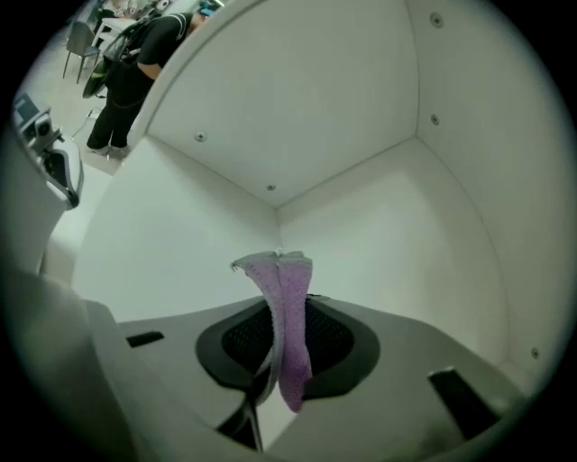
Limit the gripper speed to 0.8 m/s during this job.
1. distance camera the surface at 206,220
Answer in mm. Just the number.
139
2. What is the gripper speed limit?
0.8 m/s
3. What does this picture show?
A fisheye view from a gripper holding a purple and grey cloth in front of white panels, with a person in dark clothes in the background.
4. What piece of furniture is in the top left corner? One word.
Chair
